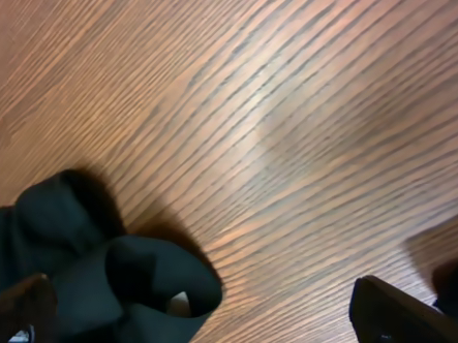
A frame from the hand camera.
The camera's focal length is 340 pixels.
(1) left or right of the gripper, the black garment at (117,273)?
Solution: left
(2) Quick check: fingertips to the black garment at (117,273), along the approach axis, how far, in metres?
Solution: 0.167 metres
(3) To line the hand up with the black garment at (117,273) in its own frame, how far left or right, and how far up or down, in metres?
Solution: left by 0.079 metres; down by 0.142 metres
